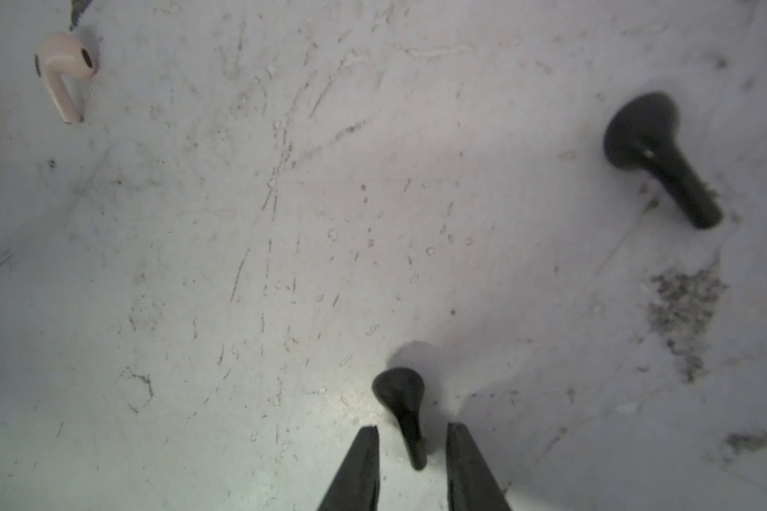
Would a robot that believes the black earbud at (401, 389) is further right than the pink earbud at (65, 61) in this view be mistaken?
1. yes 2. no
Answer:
2
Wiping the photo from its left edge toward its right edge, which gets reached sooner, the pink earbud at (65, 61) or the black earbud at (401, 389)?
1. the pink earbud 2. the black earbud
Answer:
1
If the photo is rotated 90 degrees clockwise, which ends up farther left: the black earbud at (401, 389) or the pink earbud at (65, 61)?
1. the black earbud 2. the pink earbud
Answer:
1
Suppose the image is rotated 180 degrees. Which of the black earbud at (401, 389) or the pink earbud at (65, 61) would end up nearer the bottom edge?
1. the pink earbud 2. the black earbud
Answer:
1
